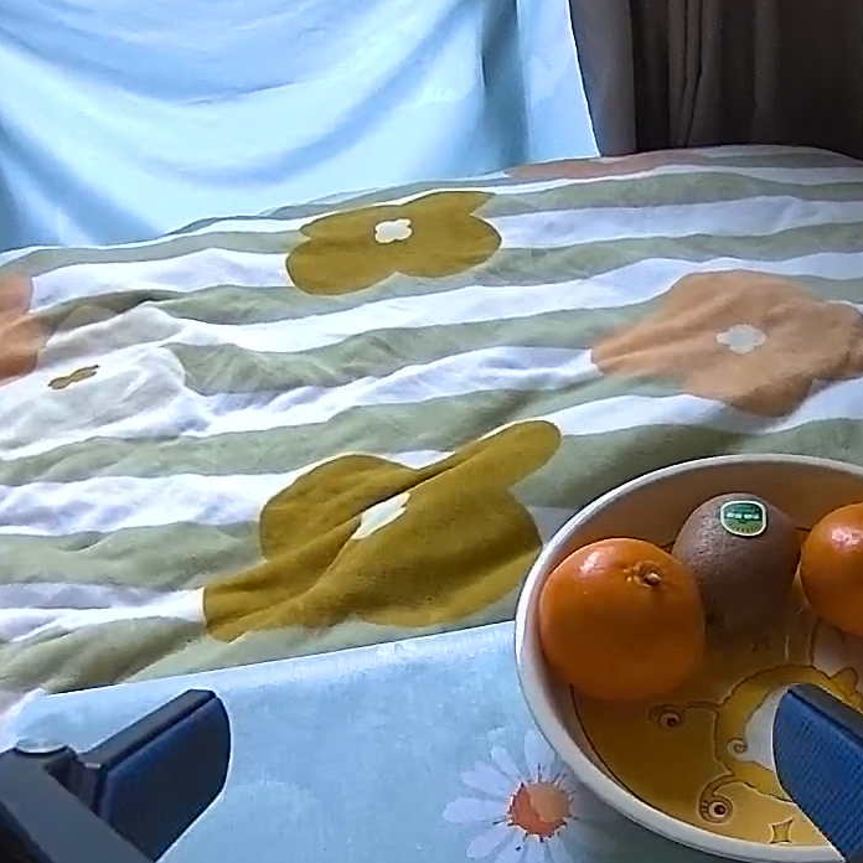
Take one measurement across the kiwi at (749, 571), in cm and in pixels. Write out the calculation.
Actual span ~ 5.4 cm
Opposite edges: (714, 498), (773, 620)
Span in the image = sqrt((773 - 714)**2 + (620 - 498)**2) = 136 px
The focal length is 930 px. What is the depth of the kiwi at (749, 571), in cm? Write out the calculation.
Distance = focal length * actual span / span in the image = 930 * 5.4 / 136 = 36.9 cm
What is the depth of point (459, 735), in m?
0.340
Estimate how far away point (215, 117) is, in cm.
141.5
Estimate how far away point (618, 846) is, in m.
0.296
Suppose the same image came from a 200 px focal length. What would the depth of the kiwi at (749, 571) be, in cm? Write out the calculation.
Distance = focal length * actual span / span in the image = 200 * 5.4 / 136 = 7.9 cm
